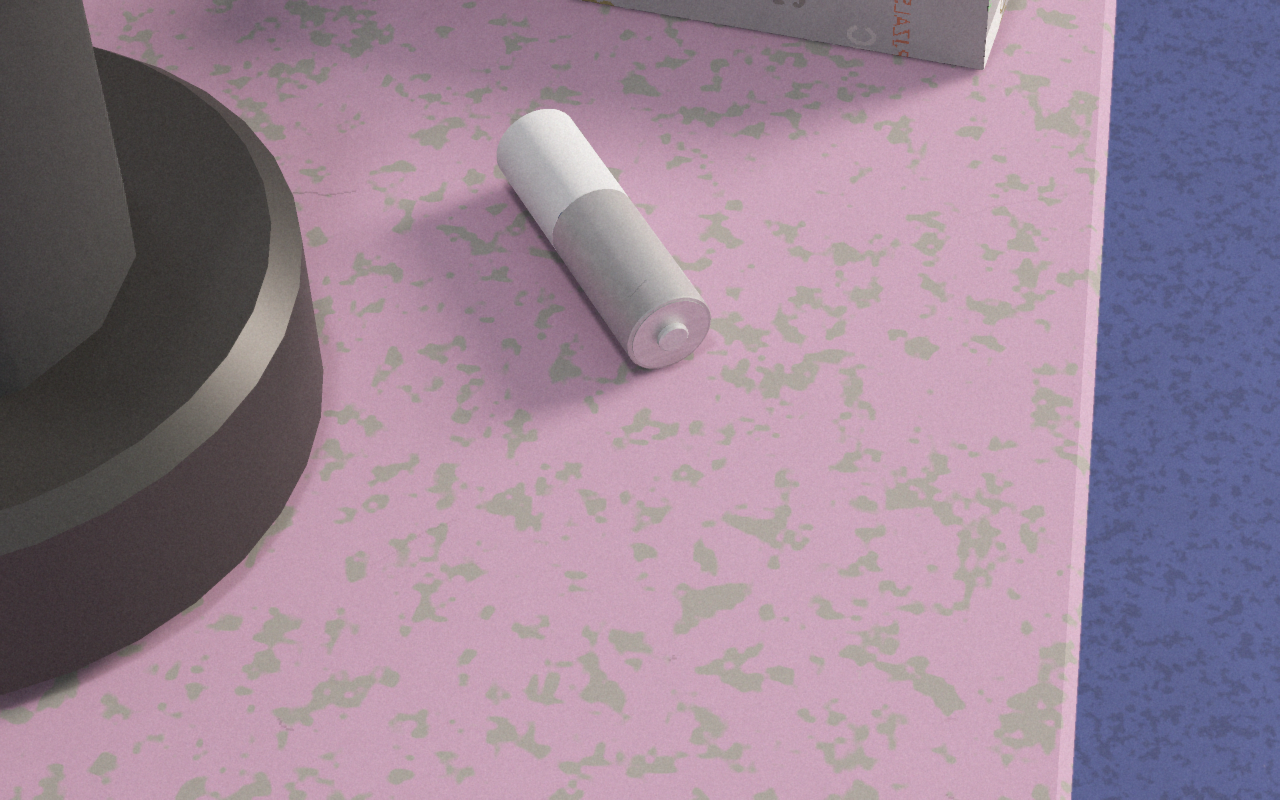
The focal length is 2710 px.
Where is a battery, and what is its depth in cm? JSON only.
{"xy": [603, 239], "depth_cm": 41.8}
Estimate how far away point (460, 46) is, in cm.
47.3
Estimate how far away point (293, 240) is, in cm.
39.3
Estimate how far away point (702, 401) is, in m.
0.413
